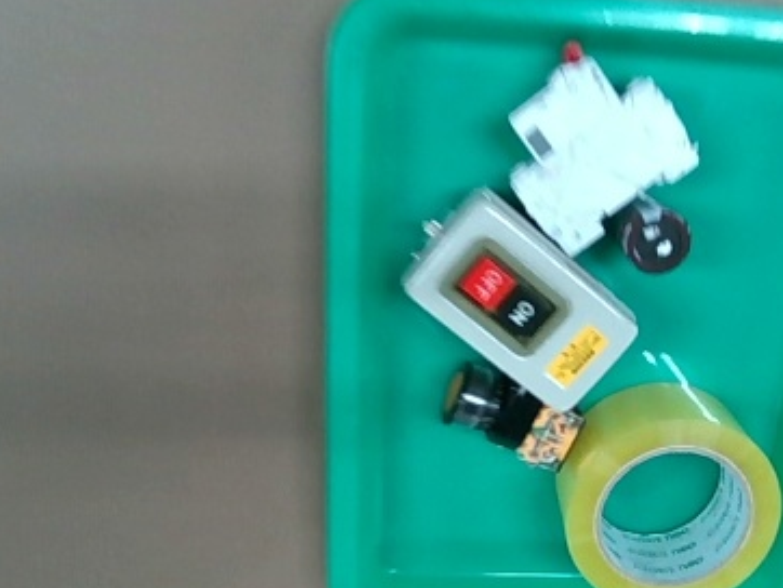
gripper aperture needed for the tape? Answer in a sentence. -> The span of the tape from edge to edge is 107 mm.
